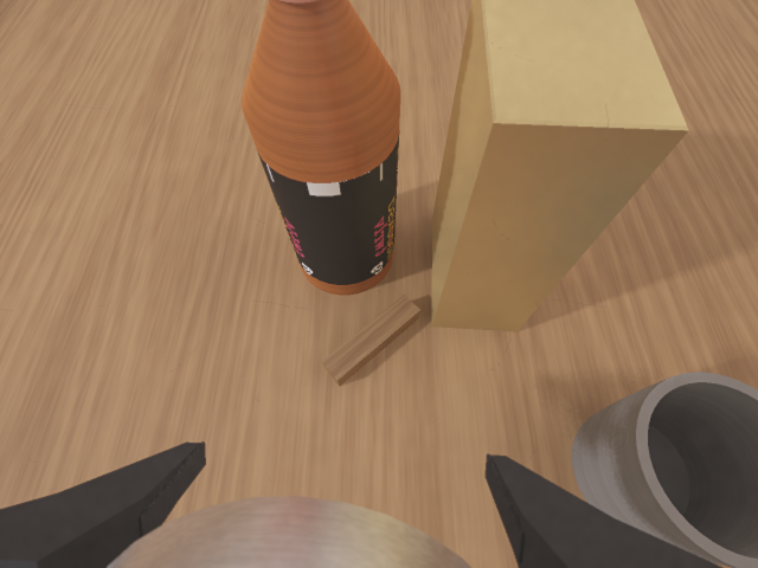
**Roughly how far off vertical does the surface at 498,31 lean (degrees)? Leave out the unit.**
90

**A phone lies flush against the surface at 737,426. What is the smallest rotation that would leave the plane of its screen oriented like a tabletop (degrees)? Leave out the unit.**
88

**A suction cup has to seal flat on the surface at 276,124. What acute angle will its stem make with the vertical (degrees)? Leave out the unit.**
60

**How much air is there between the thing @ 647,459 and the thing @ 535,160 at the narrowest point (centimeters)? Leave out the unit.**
6

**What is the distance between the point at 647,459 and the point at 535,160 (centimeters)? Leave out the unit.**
12

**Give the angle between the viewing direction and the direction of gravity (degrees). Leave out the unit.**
27

